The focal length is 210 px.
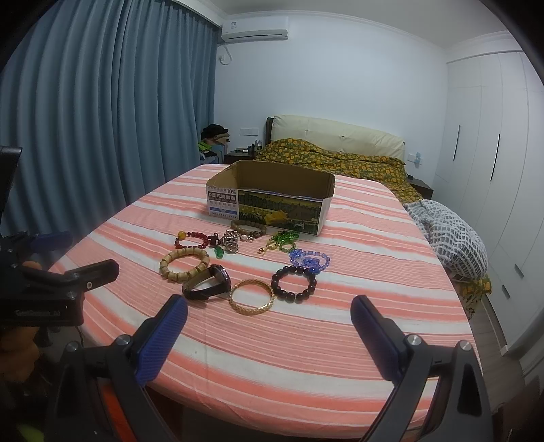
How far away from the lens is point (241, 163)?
0.615 m

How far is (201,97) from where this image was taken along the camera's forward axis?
2089 millimetres

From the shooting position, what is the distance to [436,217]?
76.6 cm

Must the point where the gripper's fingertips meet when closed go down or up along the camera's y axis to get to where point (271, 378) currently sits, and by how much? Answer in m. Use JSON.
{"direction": "down", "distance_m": 0.126}

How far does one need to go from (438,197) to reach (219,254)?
114.80 inches

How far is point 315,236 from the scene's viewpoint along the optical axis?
0.449 metres

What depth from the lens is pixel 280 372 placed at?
20.3 centimetres

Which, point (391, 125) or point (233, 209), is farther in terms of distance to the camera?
point (391, 125)

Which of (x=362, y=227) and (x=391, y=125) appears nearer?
(x=362, y=227)

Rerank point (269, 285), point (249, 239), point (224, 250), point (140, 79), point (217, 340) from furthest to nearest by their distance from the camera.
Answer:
point (140, 79)
point (249, 239)
point (224, 250)
point (269, 285)
point (217, 340)

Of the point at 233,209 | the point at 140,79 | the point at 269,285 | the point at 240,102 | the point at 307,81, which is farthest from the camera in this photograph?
the point at 240,102

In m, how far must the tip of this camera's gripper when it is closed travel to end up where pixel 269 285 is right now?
0.202

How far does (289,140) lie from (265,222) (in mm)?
1958

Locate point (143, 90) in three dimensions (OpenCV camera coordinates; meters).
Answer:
(-1.019, -1.181, 1.177)

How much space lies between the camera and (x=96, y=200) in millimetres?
1084

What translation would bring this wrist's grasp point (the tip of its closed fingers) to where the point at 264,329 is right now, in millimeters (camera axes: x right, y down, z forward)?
(-6, 88, 125)

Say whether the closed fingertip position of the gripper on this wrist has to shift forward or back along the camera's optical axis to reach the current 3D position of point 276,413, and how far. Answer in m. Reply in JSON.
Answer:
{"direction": "forward", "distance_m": 0.030}

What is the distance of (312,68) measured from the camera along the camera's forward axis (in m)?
1.894

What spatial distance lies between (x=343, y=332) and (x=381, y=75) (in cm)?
284.5

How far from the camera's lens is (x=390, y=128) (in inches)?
80.26

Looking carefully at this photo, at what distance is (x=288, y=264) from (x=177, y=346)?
23.3cm

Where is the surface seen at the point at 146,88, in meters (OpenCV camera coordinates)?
(-1.016, -1.229, 1.202)

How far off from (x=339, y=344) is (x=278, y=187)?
488mm

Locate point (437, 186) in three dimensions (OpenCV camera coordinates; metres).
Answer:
(2.280, -0.647, 2.062)

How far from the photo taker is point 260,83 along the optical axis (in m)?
2.146

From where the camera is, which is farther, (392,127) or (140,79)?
(392,127)

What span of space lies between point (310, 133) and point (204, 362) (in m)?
2.470
